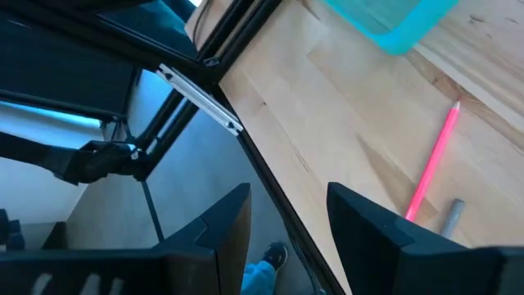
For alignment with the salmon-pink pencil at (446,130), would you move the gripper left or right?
Right
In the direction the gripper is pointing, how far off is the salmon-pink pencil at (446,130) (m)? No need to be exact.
0.15 m
